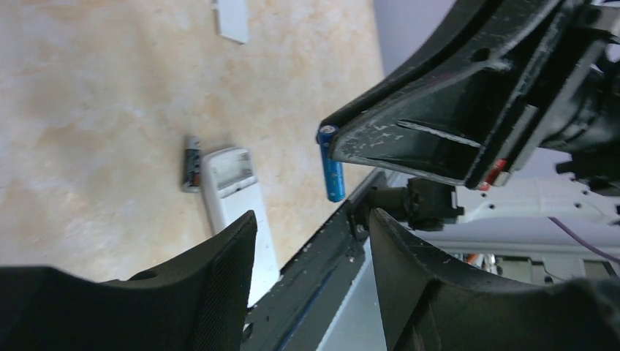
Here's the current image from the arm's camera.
**Question:** Camera-to-blue battery range?
**Answer:** 157mm

**Question:** To get my fingers lined up with the blue battery, which way and how far do I move sideways?
**Answer:** 8mm right

